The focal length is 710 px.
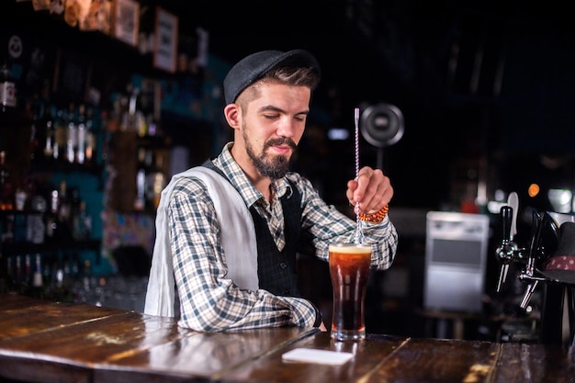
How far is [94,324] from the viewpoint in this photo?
184 centimetres

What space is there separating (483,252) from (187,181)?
16.2 feet

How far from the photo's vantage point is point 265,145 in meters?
2.13

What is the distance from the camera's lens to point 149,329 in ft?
5.92

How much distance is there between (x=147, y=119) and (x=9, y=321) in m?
3.45

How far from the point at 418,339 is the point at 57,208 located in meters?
3.00

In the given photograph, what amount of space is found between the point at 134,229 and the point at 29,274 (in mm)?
1520

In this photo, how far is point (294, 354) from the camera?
60.4 inches

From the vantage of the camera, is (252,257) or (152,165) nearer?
(252,257)

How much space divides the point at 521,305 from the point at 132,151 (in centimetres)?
350

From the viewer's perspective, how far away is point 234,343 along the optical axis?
1.65 metres

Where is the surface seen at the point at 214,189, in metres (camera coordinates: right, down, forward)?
(-0.21, -0.01, 2.09)

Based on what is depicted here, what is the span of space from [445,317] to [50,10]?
13.9ft

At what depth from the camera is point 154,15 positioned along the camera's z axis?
15.8ft

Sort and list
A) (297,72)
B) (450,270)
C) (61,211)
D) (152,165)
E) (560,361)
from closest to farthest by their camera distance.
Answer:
(560,361) → (297,72) → (61,211) → (152,165) → (450,270)

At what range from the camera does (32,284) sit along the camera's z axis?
3855 mm

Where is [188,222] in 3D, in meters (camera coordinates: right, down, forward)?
(-0.27, 0.09, 1.94)

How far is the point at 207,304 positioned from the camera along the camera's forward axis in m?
1.77

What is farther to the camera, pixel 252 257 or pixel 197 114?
pixel 197 114

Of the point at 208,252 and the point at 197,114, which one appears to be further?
the point at 197,114

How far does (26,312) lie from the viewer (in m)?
1.98

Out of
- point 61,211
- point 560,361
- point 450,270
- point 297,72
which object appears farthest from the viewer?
point 450,270

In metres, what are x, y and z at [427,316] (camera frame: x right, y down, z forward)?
(1.27, 1.14, 6.47)
